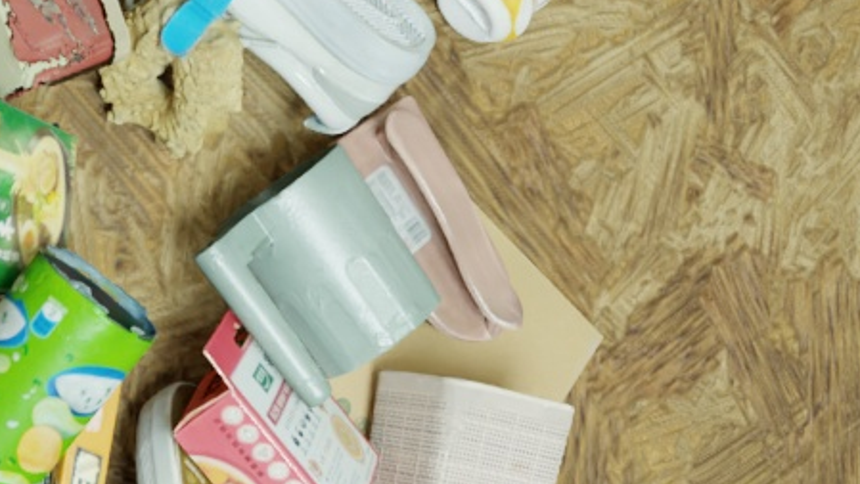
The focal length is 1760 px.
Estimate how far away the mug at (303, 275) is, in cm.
94.4
